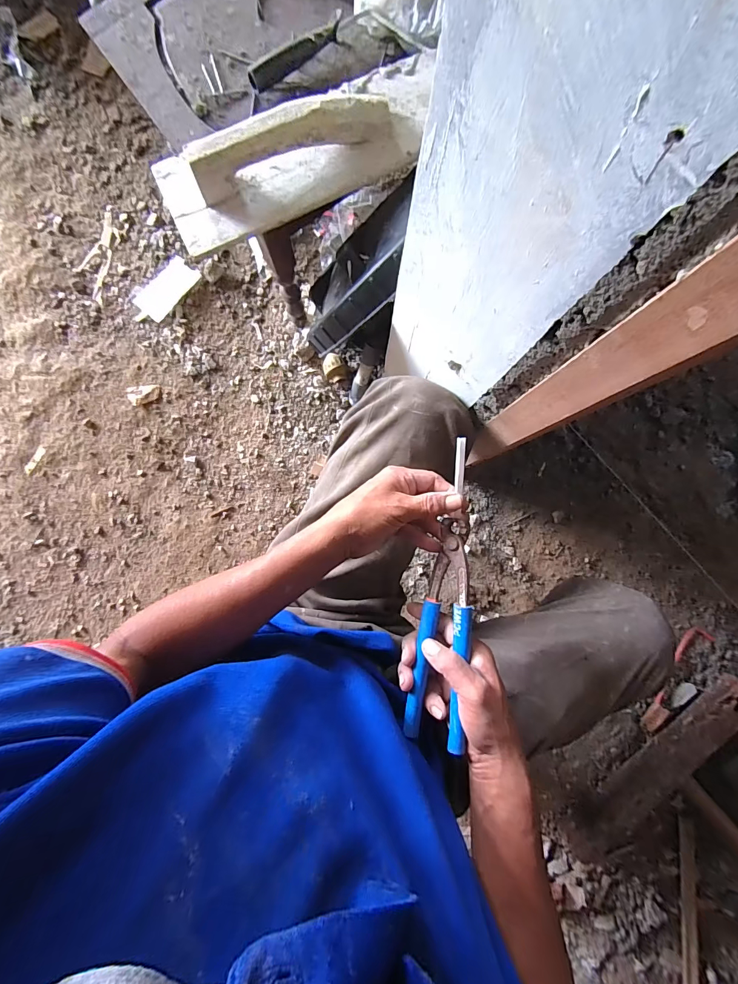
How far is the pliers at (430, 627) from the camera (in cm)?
39.4
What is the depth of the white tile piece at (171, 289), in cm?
85.8
